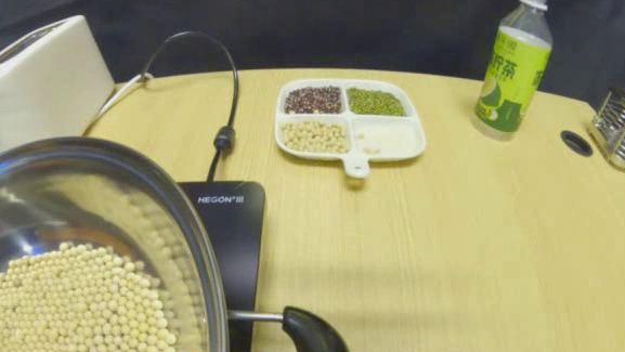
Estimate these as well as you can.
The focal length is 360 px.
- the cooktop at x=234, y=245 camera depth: 21 cm
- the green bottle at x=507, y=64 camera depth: 32 cm
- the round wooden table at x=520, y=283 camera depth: 25 cm
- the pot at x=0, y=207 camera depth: 17 cm
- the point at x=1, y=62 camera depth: 31 cm
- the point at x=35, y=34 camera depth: 35 cm
